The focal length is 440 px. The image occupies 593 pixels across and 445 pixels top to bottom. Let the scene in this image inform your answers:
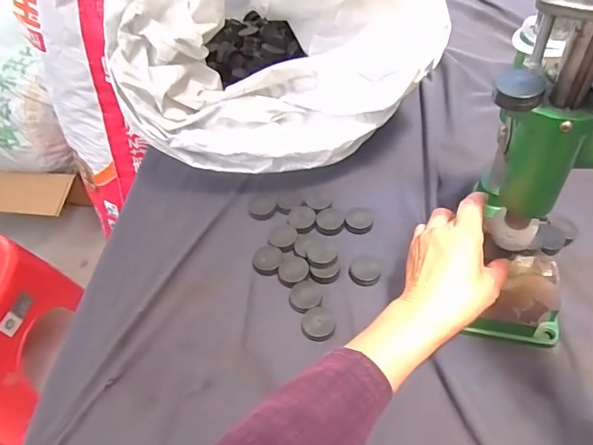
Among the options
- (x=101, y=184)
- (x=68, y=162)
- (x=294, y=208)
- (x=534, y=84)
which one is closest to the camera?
(x=534, y=84)

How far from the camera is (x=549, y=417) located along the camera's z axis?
0.365 metres

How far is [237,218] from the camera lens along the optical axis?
546 mm

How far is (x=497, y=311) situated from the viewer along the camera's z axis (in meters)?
0.403

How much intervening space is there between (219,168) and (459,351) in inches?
13.17

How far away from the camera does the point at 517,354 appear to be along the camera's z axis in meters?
0.403

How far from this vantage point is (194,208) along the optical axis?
0.575 meters

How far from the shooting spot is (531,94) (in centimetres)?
28.3

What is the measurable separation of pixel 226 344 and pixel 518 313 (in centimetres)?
28.3

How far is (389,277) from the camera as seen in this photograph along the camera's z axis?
1.547ft

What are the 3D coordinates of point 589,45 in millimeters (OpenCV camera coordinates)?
(175, -106, 251)

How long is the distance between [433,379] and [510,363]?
78 mm

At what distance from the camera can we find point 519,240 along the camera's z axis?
0.379 metres

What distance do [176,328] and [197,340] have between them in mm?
27

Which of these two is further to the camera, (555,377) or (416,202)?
(416,202)

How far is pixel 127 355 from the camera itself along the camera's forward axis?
448 millimetres

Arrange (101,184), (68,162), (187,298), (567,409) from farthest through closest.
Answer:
(68,162) → (101,184) → (187,298) → (567,409)

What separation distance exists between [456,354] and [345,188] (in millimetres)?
240

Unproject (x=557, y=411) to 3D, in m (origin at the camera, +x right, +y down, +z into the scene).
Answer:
(0.226, 0.164, 0.367)

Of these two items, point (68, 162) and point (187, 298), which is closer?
point (187, 298)

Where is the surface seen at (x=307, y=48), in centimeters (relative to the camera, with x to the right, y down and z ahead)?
(1.6, -23.4, 59.3)

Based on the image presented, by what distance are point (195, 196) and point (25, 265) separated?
445 mm
